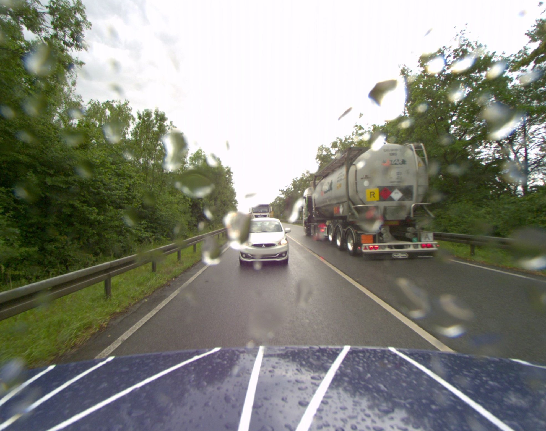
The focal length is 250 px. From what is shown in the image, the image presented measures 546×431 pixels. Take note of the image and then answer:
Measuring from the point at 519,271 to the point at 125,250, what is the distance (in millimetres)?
13573

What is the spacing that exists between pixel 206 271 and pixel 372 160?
5.91 metres

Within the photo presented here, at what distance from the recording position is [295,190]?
70.7m

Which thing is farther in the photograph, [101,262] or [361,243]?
[101,262]

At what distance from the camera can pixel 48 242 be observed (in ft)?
25.6

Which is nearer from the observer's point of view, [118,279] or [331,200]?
[118,279]

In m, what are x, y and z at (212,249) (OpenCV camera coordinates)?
(-2.95, 1.64, 12.01)

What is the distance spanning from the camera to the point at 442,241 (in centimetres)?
712

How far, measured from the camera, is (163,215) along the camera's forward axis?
583 inches

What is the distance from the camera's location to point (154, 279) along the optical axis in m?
6.22

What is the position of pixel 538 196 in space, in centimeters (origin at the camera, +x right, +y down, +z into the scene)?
(1006, -73, 1003)

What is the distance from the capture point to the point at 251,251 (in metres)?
7.65

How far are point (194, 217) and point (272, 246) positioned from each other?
19.2 m

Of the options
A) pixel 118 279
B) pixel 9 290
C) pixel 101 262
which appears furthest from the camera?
pixel 101 262

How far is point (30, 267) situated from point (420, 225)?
11.7m

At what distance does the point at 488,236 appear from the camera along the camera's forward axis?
389 inches

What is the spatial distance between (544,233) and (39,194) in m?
16.8

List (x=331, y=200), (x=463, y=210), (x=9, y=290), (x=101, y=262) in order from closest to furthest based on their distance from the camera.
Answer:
(x=9, y=290)
(x=101, y=262)
(x=331, y=200)
(x=463, y=210)

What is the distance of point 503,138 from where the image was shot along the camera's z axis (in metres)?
16.2

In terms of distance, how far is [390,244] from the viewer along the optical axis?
7.07 m

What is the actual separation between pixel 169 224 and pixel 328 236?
32.2ft

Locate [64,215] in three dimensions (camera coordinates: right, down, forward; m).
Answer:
(-7.01, 0.01, 8.15)

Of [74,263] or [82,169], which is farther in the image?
[82,169]
